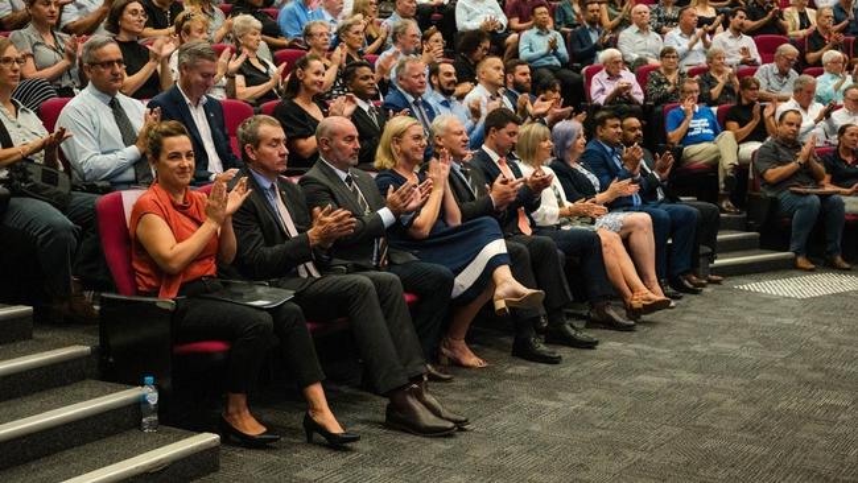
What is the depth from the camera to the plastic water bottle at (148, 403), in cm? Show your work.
Edge pixels: (149, 375), (149, 432)
Real size across the view ≈ 16.7 cm
Size in the image = 432 − 375 = 57 px
Focal length ≈ 1180 px
Depth = focal length × real size / size in the image = 1180 × 16.7 / 57 = 345.7 cm
